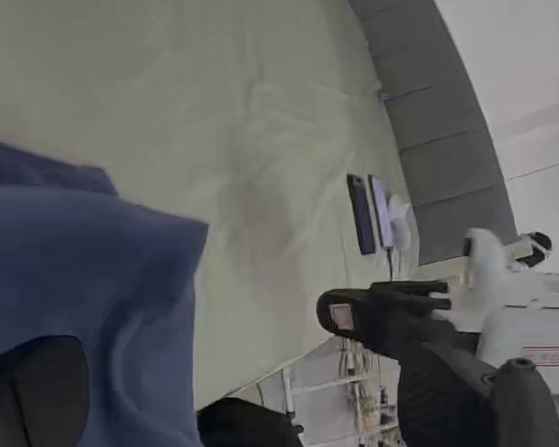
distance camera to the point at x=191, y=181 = 29.0 centimetres
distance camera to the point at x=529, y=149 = 479.5 centimetres
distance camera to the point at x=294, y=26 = 59.9 centimetres
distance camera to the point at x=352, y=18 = 103.2 centimetres
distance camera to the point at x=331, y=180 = 58.5 centimetres
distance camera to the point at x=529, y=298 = 21.0 centimetres
